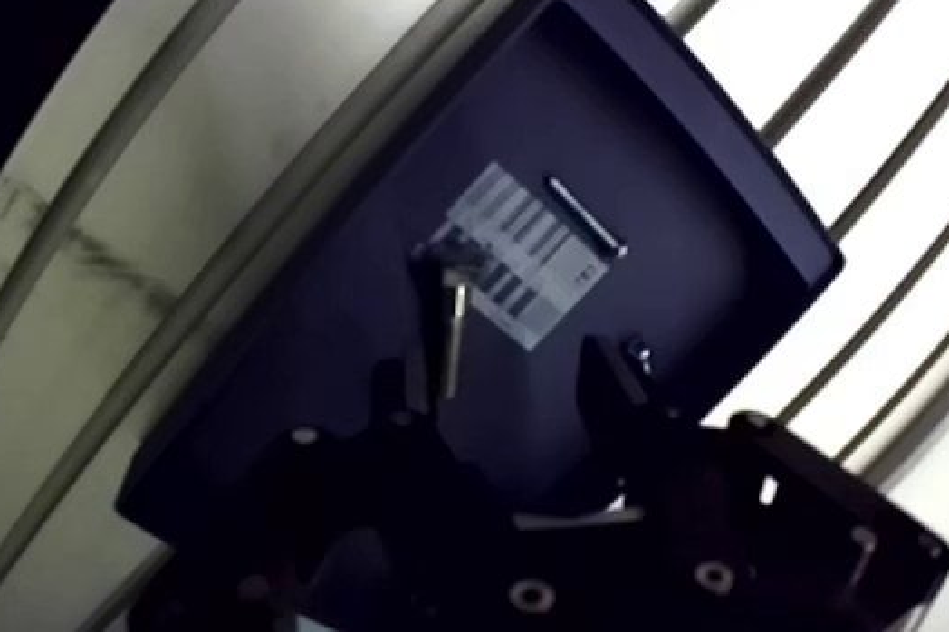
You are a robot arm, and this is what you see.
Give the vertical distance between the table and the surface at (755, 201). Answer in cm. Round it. 3 cm.
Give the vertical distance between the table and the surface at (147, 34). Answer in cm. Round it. 0 cm.
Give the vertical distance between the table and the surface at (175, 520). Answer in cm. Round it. 3 cm.
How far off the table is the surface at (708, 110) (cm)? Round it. 3 cm.
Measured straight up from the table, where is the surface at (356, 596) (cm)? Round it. 2 cm.
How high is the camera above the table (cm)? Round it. 19 cm.
